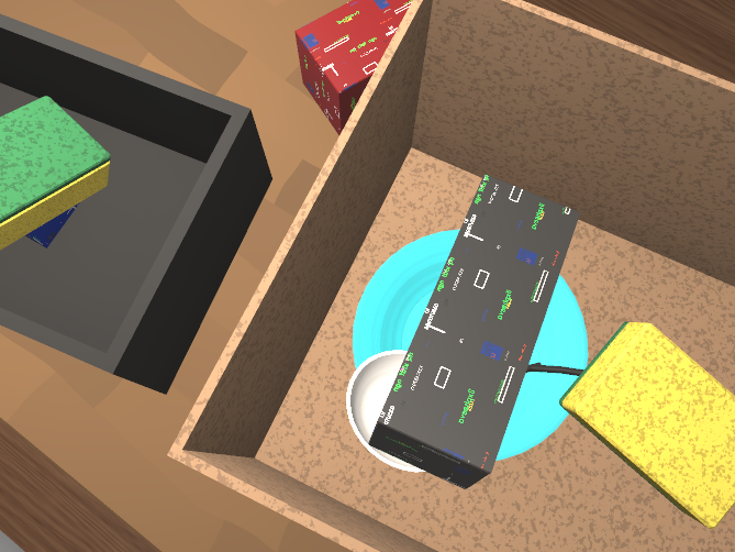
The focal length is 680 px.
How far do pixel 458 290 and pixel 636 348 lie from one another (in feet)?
0.374

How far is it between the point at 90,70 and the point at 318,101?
190mm

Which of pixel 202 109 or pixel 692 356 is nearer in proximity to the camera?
pixel 202 109

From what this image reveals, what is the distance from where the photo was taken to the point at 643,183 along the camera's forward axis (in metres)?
0.484

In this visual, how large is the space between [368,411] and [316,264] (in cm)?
13.5

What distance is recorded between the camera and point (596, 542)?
50.8cm

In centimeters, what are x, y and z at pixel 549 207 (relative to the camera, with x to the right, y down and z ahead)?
(12.5, -4.7, 46.9)

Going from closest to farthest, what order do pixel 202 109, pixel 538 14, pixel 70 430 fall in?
pixel 538 14 < pixel 202 109 < pixel 70 430

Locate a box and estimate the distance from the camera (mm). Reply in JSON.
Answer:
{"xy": [477, 335], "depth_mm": 425}

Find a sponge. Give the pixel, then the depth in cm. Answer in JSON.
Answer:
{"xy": [671, 422], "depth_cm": 42.0}

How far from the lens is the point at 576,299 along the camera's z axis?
55.8 cm

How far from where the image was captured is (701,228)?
1.652 ft

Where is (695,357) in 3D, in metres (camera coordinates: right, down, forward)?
(0.262, 0.065, 0.546)

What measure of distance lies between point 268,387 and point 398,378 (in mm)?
94

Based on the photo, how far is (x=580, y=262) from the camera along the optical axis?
567 mm

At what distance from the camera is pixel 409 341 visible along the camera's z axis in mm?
544

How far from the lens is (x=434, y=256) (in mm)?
551

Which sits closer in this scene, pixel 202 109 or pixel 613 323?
pixel 202 109

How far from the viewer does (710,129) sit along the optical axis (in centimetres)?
40.2
